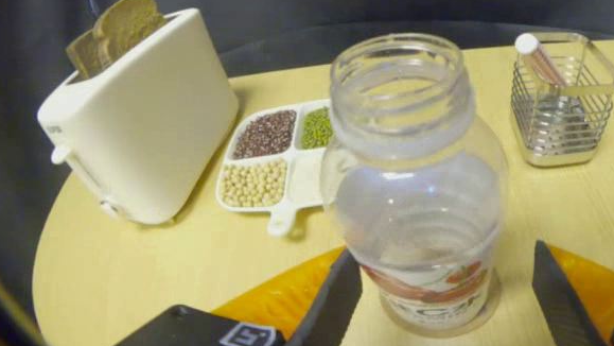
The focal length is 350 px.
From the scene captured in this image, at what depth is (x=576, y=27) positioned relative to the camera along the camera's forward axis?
422 millimetres

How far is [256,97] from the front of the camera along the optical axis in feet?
1.399

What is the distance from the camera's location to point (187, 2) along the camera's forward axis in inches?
20.95

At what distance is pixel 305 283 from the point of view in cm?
12.6

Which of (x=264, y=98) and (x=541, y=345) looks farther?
(x=264, y=98)

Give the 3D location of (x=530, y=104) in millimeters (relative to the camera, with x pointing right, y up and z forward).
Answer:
(169, 59, 221)

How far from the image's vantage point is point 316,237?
272 millimetres

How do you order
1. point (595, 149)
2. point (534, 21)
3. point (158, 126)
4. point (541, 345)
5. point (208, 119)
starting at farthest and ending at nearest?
point (534, 21) → point (208, 119) → point (158, 126) → point (595, 149) → point (541, 345)

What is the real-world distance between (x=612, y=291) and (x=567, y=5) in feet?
1.956

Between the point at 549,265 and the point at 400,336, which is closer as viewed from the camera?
the point at 549,265

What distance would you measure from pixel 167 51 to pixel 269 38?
320mm

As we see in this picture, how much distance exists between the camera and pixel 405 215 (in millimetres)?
94

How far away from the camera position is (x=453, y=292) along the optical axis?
12.1cm

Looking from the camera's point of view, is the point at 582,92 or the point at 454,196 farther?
the point at 582,92

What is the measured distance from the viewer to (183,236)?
313 mm

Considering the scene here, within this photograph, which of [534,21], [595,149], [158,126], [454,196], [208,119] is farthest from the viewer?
[534,21]

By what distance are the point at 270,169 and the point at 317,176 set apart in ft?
0.153

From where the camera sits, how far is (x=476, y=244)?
0.316 ft

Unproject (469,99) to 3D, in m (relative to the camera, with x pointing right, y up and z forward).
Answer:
(0.041, 0.022, 0.080)

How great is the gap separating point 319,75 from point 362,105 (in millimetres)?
359

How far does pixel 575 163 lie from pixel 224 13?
0.581 meters

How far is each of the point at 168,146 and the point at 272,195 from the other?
112mm

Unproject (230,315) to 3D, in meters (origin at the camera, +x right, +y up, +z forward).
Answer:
(-0.031, -0.054, 0.106)
